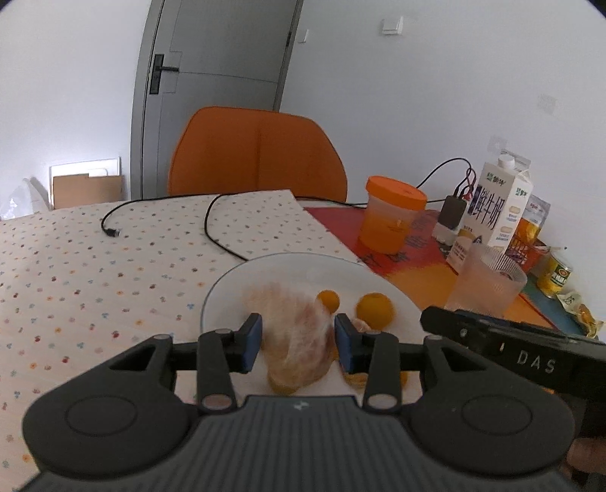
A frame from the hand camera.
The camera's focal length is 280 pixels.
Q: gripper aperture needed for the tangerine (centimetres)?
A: 3.9 centimeters
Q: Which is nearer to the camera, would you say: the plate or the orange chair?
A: the plate
